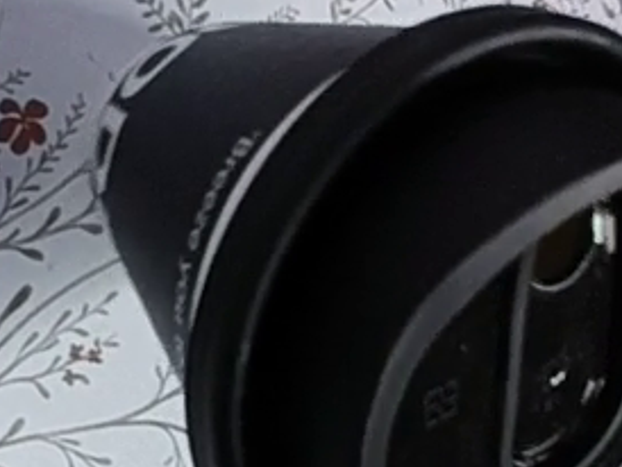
Can you tell how far the spot at pixel (545, 381) is from the camera?
9.8 centimeters, roughly.

The spot at pixel (98, 148) is further than the spot at pixel (620, 112) by how much?
The spot at pixel (98, 148) sits 9.6 centimeters further back.

The spot at pixel (169, 44) from the spot at pixel (545, 381), distance?
It's about 14.2 centimeters.

